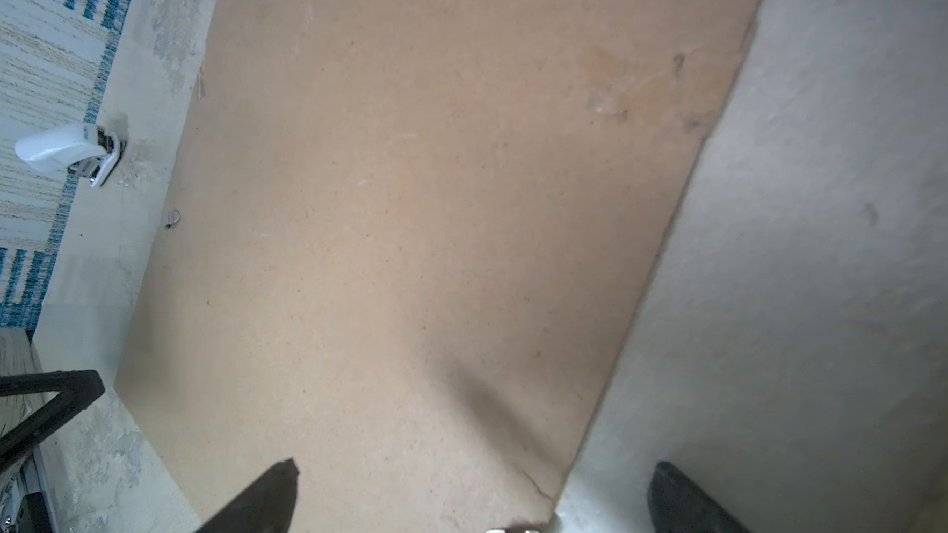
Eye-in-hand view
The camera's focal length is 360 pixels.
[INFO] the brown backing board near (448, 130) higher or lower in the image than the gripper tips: higher
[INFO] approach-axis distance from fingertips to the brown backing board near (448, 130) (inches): 3
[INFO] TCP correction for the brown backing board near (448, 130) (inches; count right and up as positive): (+0, +3)
